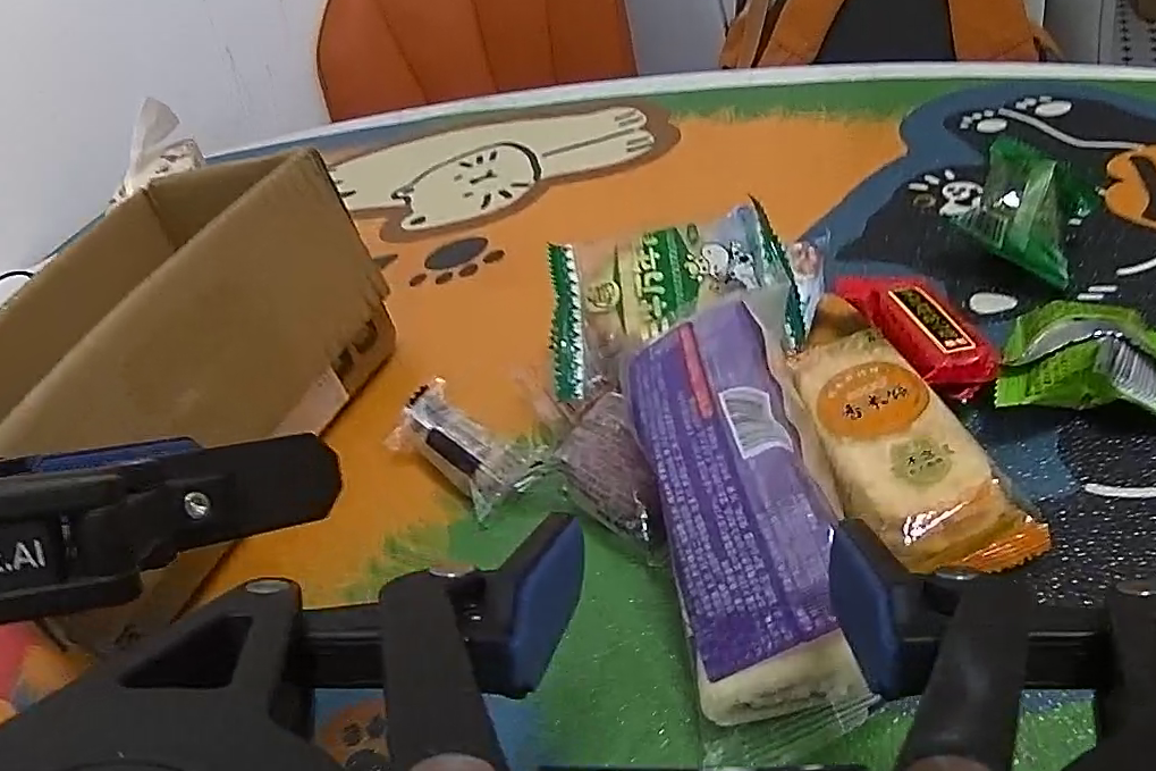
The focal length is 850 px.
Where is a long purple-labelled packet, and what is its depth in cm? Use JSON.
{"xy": [750, 521], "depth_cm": 18.9}
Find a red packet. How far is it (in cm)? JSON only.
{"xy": [908, 311], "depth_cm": 26.9}
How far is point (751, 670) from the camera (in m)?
0.172
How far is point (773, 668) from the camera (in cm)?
17.1
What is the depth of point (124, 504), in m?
0.107
